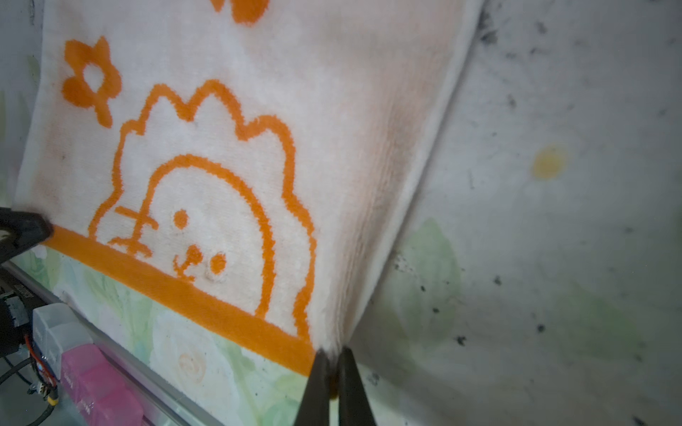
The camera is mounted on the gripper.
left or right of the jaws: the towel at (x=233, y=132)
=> left
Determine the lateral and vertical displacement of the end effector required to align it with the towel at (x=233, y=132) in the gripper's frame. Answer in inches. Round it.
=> left: 2 inches, up: 3 inches
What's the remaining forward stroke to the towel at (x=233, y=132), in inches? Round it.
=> 2 inches
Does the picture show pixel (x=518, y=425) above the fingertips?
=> no
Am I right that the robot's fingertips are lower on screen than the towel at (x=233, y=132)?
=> yes
